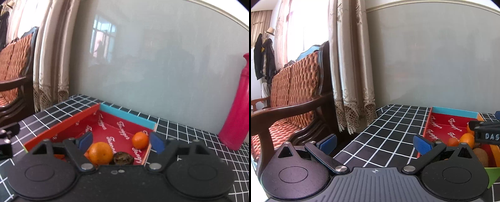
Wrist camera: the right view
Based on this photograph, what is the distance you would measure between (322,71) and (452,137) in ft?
2.17

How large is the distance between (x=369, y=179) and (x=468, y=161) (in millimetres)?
67

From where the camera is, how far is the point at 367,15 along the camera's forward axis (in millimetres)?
500

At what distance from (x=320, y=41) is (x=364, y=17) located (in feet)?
1.94

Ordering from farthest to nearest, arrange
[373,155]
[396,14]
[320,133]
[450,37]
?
[320,133] > [396,14] > [450,37] > [373,155]

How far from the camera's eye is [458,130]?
0.28 meters

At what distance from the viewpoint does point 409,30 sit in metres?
0.44

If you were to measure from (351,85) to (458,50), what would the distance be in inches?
20.33

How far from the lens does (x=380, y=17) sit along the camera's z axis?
47.6cm

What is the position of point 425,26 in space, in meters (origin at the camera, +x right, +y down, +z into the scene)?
(0.230, -0.370, 0.397)

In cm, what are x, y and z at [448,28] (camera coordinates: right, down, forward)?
(32.4, -35.1, 34.9)

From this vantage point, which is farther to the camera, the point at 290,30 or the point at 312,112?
the point at 290,30

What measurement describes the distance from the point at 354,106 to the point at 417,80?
319mm

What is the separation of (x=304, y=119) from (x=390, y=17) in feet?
2.60

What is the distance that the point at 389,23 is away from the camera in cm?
46.8

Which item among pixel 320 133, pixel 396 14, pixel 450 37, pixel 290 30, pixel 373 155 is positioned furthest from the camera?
pixel 290 30

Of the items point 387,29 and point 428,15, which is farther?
point 387,29

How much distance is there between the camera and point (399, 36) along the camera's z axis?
0.47 metres

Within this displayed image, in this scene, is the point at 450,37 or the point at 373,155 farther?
the point at 450,37

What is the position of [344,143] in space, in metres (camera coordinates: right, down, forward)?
(-0.173, 0.206, 0.623)

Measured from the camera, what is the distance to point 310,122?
57.4 centimetres

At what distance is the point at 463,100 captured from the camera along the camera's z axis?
42.1 centimetres

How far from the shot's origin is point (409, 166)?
0.204 ft
